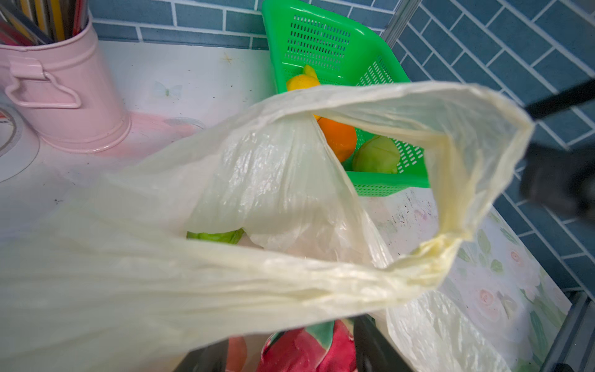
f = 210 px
how far is it the dragon fruit at x=309, y=351 to pixel x=77, y=133
Round it. Tell me briefly.
Answer: About 32 cm apart.
Which lies at the greater depth: pixel x=460, y=13 or the dragon fruit at x=309, y=351? Tell me briefly.
Answer: Farther: pixel x=460, y=13
how far away is pixel x=64, y=117 from the camera in this shot
Round it. Tell me briefly.
Answer: It's roughly 21 cm from the lens.
What's the depth of pixel x=77, y=133 in this frame? Round it. Tell me briefly.
Answer: Approximately 23 cm.
Find the distance between pixel x=131, y=53 and the camera. Round it. Tell me briefly.
Answer: 35 cm.
